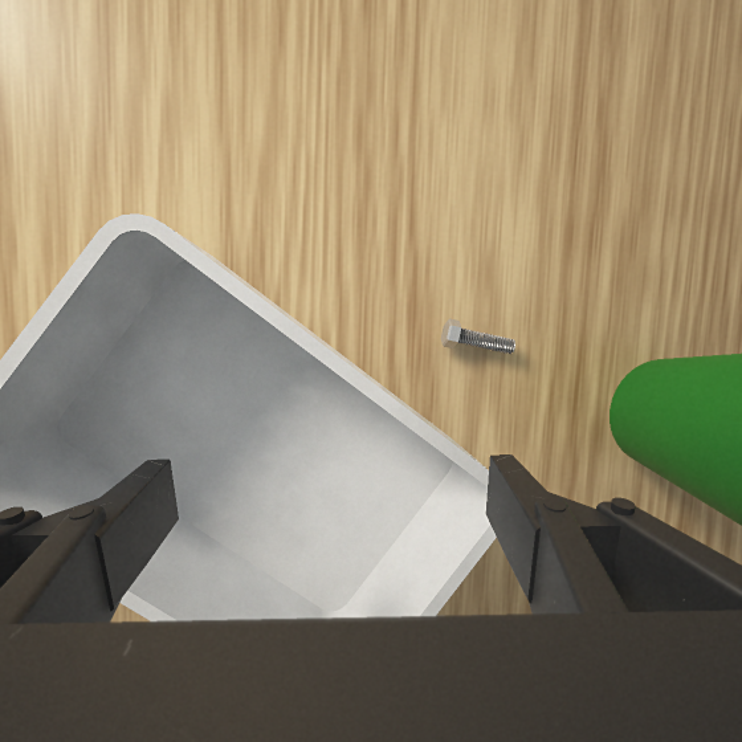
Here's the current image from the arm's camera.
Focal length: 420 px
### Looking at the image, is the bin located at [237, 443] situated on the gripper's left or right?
The bin located at [237, 443] lies to the gripper's left.

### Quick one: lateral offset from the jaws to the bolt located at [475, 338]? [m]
The sideways correction needed to align the end effector with the bolt located at [475, 338] is 0.065 metres to the right.

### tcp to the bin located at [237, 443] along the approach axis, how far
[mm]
The along-axis distance from the fingertips to the bin located at [237, 443] works out to 82 millimetres.

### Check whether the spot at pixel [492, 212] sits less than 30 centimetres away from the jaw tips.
Yes.

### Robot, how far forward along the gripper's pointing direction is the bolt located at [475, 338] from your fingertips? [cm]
The remaining forward travel before the fingers are even with the bolt located at [475, 338] is 9.5 centimetres.

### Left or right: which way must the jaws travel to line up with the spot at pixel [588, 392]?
With respect to the fingers, the spot at pixel [588, 392] is located on the right.

